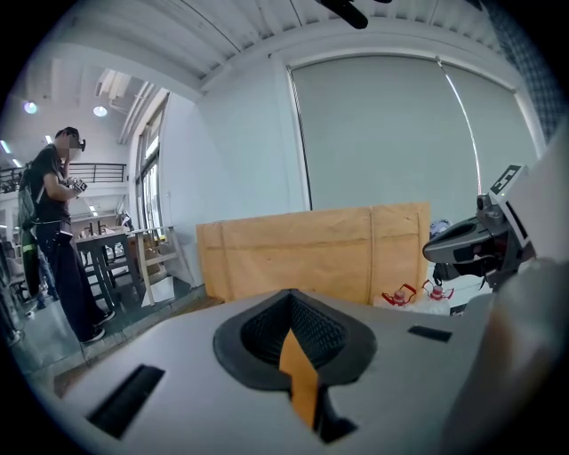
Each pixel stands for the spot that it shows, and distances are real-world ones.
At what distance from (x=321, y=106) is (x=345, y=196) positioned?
81.6 centimetres

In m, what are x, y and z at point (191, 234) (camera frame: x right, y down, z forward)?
(-1.162, 0.113, 1.453)

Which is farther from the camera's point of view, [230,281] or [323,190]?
[230,281]

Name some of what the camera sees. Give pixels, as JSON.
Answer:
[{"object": "cushion", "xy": [297, 379]}, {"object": "person", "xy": [53, 239]}]

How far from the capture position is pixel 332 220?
0.826 meters

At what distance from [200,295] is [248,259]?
2.747 ft

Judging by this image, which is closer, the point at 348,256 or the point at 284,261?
the point at 348,256

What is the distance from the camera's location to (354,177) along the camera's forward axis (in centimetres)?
92.4

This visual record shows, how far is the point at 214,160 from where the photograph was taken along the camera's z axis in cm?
118.1

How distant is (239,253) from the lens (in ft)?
3.627

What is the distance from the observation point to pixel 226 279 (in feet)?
3.890

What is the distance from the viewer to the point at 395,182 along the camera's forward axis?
0.823 m

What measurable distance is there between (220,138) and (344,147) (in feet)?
3.771

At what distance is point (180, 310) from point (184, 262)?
502 mm

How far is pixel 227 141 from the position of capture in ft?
3.607

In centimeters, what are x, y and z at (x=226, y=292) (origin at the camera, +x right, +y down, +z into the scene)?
(-60.3, 68.4, 120.4)

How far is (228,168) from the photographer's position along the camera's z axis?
3.708 ft

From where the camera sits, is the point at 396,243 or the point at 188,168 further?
the point at 188,168
